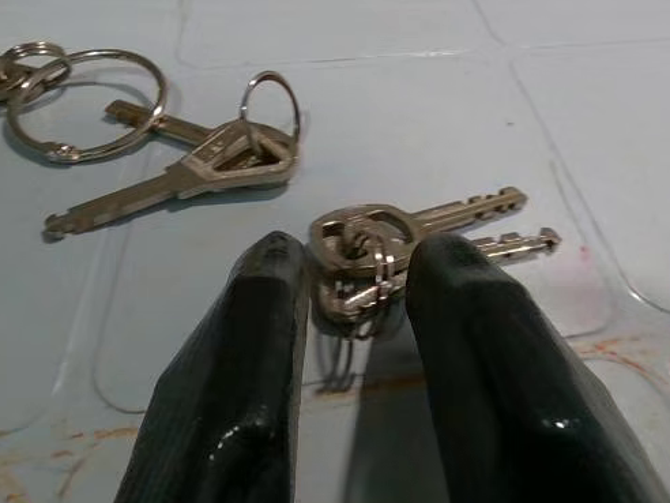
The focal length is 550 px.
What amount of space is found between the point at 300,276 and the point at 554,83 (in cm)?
12.0

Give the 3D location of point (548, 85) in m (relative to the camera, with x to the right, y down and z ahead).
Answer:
(0.067, -0.052, 0.173)

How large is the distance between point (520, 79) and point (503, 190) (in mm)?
59

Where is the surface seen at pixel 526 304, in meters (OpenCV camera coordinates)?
(0.027, 0.007, 0.080)

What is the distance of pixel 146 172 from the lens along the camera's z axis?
0.132 m

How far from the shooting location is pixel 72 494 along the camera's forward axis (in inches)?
3.30

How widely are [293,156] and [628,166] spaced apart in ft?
0.289

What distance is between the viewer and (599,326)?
0.112 meters

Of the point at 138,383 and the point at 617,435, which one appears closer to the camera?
the point at 617,435

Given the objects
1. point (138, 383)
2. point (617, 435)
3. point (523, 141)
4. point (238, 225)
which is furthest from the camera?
point (523, 141)

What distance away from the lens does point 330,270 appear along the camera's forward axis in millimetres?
109

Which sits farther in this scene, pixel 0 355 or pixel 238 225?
pixel 238 225

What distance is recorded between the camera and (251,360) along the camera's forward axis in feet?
0.227

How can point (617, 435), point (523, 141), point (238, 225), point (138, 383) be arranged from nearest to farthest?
1. point (617, 435)
2. point (138, 383)
3. point (238, 225)
4. point (523, 141)

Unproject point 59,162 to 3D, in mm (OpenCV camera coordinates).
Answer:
(-68, -22, 132)

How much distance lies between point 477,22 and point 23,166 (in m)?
0.159

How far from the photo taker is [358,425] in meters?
0.095

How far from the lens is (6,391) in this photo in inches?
3.69

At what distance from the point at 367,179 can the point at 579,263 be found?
5.1 centimetres

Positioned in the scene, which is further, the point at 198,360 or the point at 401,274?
the point at 401,274

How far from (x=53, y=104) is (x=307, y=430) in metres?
0.114

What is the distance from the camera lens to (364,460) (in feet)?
0.300

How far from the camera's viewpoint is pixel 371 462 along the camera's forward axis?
9.1 centimetres
